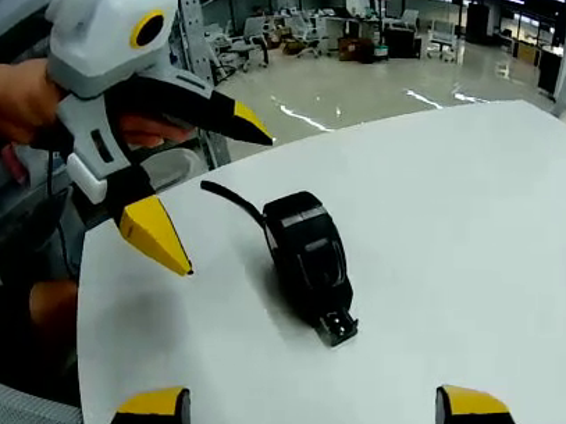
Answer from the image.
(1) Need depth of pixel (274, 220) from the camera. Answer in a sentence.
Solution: That's 21.5 centimeters.
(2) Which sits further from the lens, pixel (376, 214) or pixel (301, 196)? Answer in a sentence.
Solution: Pixel (376, 214) is the more distant one.
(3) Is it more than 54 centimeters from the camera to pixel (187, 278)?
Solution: Nope
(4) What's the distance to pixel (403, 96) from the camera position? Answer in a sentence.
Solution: Pixel (403, 96) sits about 287.1 centimeters away.
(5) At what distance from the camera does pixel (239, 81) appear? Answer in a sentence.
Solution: I'd say 389.0 centimeters.
